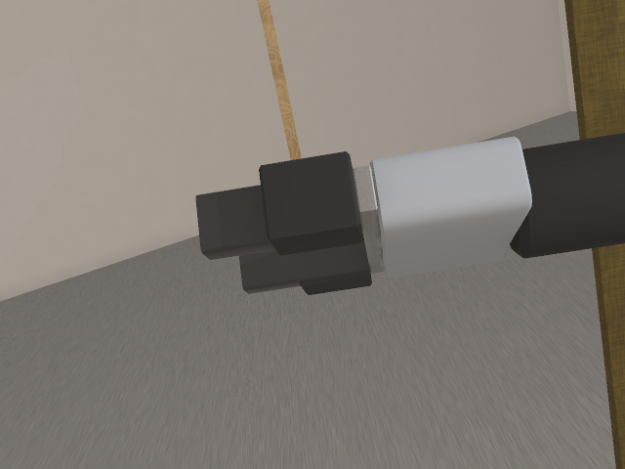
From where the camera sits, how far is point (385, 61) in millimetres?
3717

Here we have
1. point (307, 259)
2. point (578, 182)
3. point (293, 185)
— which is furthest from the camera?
point (307, 259)

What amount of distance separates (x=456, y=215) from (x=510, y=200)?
0.017m

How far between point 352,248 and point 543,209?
0.084 meters

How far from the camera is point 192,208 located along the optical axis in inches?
130.11

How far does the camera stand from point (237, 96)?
3.346 meters

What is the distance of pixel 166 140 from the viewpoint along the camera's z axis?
320.7 centimetres

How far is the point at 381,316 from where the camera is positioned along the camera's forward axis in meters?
2.051

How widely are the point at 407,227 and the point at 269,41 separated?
210.8 cm

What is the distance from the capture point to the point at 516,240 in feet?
0.939

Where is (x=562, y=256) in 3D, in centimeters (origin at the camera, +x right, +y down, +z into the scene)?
(71.1, 6.2, 220.6)

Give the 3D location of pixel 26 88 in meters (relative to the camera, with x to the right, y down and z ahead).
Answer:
(-1.067, -0.545, 2.902)

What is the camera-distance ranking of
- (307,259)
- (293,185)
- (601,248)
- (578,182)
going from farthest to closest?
(601,248)
(307,259)
(578,182)
(293,185)

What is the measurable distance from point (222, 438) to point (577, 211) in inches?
55.76

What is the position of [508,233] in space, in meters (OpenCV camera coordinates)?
(0.070, -0.001, 0.278)

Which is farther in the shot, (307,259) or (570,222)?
(307,259)

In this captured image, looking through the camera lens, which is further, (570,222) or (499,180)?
(570,222)

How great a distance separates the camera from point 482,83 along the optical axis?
4.050 meters

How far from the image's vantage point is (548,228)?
274mm

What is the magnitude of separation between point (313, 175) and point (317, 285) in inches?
3.54

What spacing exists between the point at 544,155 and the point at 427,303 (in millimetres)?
1820

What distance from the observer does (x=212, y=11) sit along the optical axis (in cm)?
323.9
